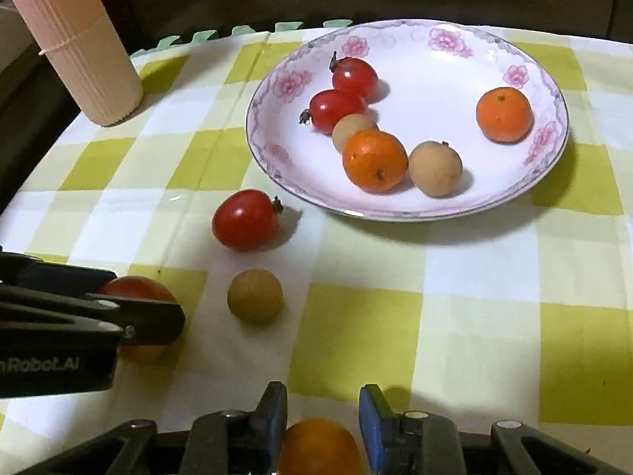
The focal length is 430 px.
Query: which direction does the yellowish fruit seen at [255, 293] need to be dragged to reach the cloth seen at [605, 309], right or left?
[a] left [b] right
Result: b
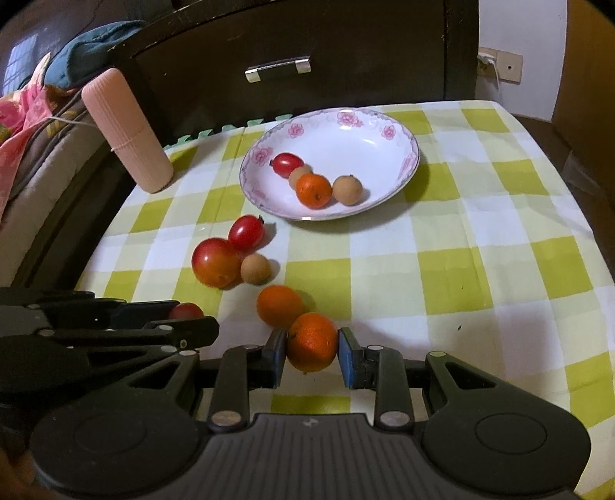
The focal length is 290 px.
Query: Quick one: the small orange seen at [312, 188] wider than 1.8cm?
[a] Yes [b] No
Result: a
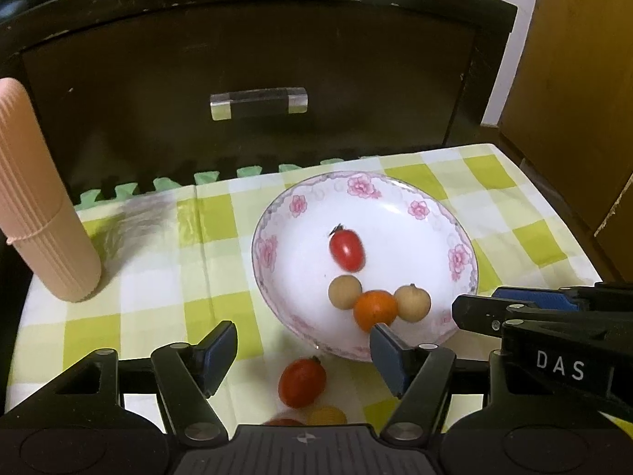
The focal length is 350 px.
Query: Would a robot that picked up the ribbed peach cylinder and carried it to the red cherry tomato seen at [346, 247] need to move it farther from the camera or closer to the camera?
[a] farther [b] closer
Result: a
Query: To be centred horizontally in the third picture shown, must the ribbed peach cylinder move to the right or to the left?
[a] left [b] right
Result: b
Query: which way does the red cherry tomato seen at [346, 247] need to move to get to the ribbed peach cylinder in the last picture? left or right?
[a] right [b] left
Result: b
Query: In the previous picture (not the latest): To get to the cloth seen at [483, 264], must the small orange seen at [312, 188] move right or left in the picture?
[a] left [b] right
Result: b
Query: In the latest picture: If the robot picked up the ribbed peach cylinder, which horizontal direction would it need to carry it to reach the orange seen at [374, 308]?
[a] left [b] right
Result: b
